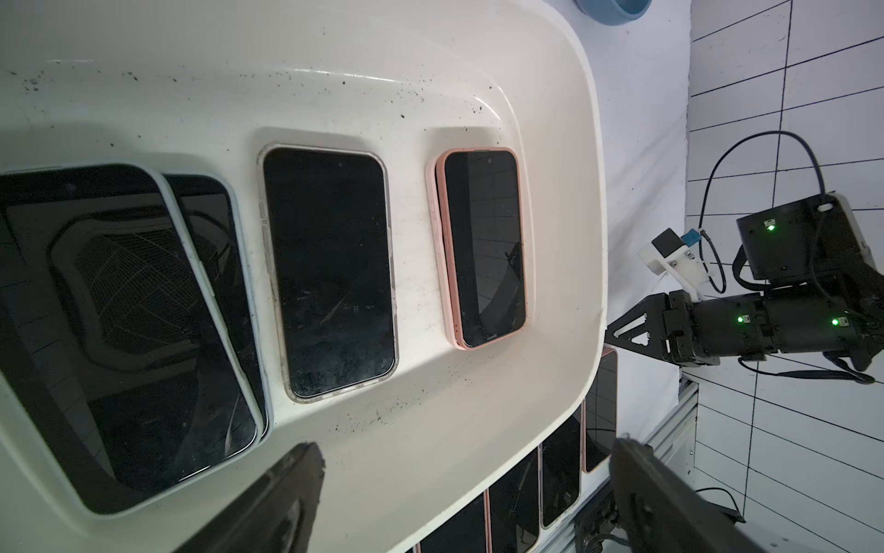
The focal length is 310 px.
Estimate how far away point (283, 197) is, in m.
0.179
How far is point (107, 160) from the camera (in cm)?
13.3
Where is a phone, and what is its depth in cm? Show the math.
Position in the image: (474, 185)
Opposite edges: (469, 149), (491, 341)
Apparent size = sqrt((491 - 469)**2 + (341 - 149)**2) = 193 px
Physical size ~ 15.4 cm
Depth = focal length * physical size / apparent size = 310 * 15.4 / 193 = 24.7 cm
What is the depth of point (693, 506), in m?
0.065
